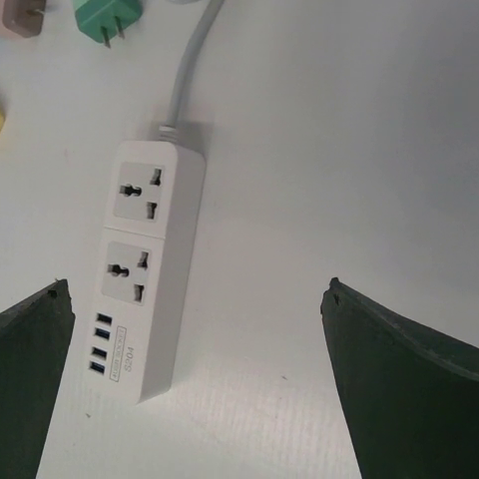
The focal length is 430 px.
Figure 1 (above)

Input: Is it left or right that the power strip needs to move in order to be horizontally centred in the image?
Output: right
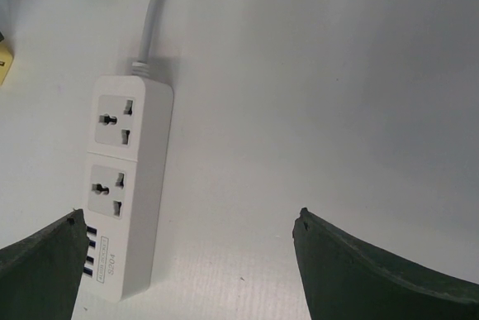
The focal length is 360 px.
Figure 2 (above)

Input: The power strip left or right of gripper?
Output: left
